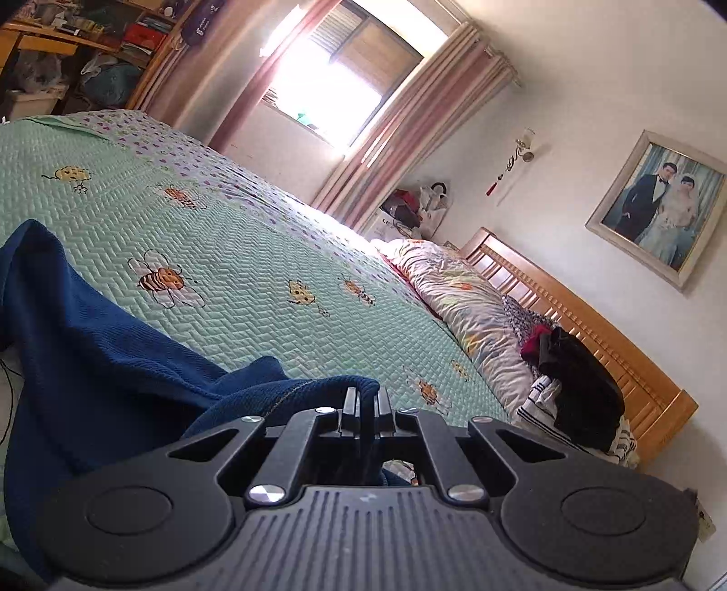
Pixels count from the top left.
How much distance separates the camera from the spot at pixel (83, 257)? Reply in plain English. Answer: In this image, the depth of the spot at pixel (83, 257) is roughly 1.1 feet.
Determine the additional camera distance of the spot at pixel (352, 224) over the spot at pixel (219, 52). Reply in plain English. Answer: Relative to the camera, the spot at pixel (352, 224) is deeper than the spot at pixel (219, 52) by 3.4 feet.
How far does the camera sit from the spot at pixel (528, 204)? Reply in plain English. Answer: The spot at pixel (528, 204) appears at a camera distance of 6.7 feet.
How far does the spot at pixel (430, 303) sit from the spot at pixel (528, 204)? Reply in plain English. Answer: The straight-line distance between the spot at pixel (528, 204) and the spot at pixel (430, 303) is 4.1 feet.
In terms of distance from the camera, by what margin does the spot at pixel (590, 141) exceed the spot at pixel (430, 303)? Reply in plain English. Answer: Along the optical axis, the spot at pixel (590, 141) lies beyond the spot at pixel (430, 303) by 0.9 feet.
